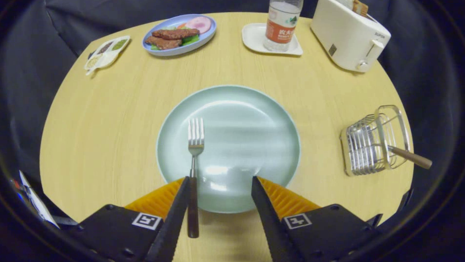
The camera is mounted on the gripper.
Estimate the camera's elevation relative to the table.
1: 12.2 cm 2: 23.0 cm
2
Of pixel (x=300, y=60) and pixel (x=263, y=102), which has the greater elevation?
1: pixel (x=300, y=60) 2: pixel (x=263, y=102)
2
